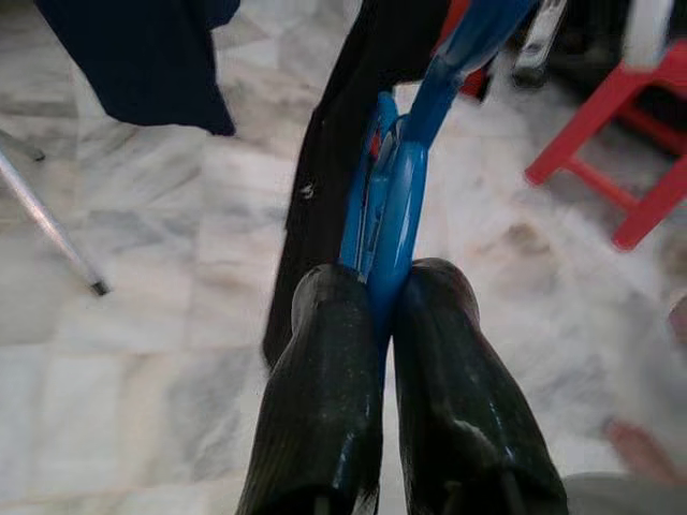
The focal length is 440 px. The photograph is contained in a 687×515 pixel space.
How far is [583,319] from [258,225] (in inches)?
32.60

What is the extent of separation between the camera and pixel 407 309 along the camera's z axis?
0.08 meters

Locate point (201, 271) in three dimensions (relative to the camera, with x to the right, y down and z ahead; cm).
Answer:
(-34.4, 3.6, 100.8)

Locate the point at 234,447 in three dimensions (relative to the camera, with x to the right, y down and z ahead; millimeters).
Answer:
(-226, 374, 848)

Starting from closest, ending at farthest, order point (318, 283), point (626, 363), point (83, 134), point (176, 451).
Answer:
1. point (318, 283)
2. point (176, 451)
3. point (626, 363)
4. point (83, 134)

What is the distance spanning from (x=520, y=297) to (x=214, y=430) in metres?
0.76

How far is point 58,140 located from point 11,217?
25.7 cm

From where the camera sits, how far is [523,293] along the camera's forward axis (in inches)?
42.43

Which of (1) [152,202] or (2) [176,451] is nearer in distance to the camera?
(2) [176,451]

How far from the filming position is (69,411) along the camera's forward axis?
0.85 meters

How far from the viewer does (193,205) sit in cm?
109.6

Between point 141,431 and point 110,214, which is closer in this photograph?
point 141,431

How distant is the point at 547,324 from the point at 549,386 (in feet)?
0.49

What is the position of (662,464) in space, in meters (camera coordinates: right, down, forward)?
(0.648, 0.432, 0.907)

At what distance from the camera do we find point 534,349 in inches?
39.70

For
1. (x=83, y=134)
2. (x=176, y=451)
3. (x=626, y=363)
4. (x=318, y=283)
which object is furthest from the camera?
(x=83, y=134)

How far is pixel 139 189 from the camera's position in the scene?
1104 millimetres

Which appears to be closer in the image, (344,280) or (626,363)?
(344,280)

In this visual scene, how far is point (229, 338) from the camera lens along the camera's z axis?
941mm

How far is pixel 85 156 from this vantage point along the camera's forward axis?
1.14 metres

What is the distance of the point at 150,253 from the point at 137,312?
14.7cm

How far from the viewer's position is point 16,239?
99.9 centimetres

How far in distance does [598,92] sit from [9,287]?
1413mm
